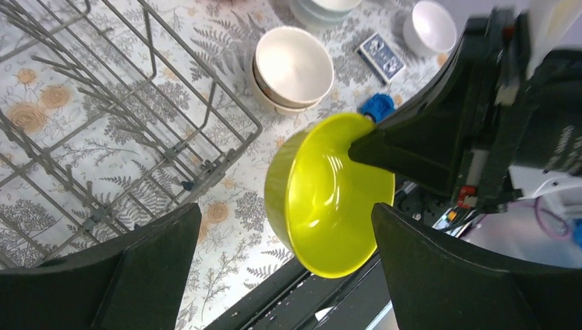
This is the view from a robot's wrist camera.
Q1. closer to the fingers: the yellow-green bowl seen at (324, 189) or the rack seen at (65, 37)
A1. yellow-green bowl

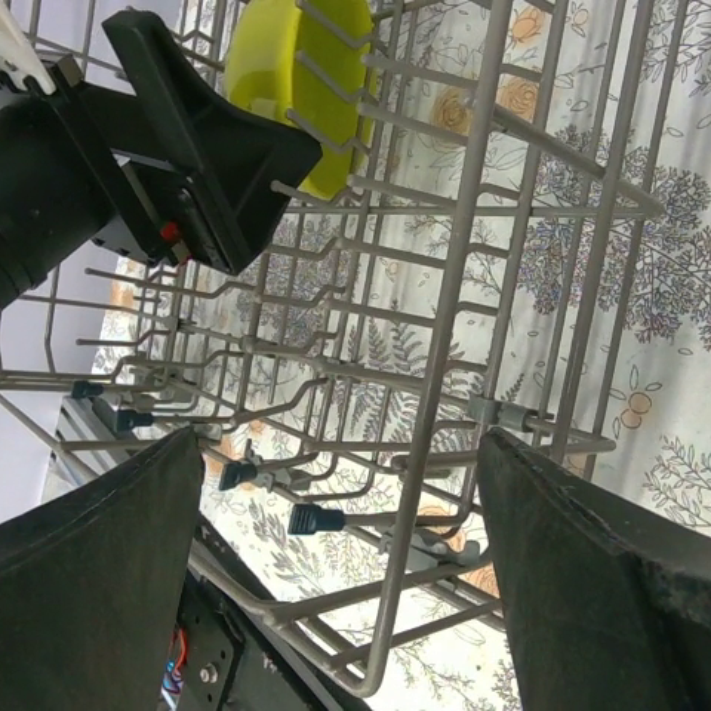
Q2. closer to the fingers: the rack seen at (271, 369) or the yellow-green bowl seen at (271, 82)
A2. yellow-green bowl

